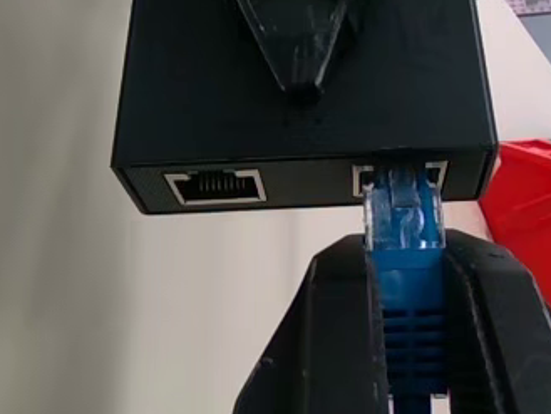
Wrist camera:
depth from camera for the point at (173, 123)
Depth: 111 millimetres.
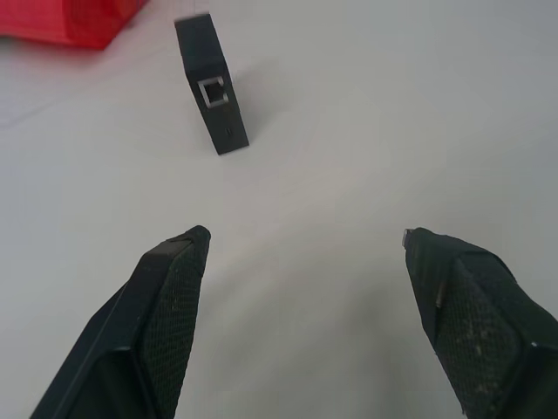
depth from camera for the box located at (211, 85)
Depth: 168 millimetres.
